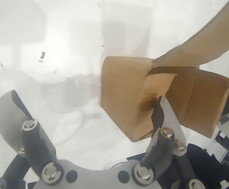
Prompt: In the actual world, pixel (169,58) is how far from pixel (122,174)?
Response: It's about 8.7 centimetres.

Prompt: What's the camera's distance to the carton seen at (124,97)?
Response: Roughly 13.6 centimetres.

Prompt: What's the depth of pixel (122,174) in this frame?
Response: Roughly 6.2 centimetres.

